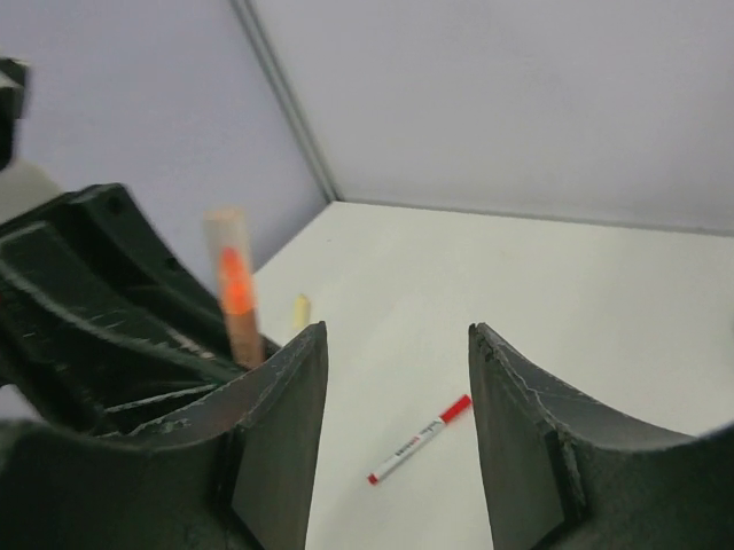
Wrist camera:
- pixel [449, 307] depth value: 27 in
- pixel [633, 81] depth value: 23 in
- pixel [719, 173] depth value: 23 in
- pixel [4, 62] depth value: 7 in
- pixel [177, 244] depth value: 34 in
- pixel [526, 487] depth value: 3 in
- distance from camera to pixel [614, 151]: 25 in
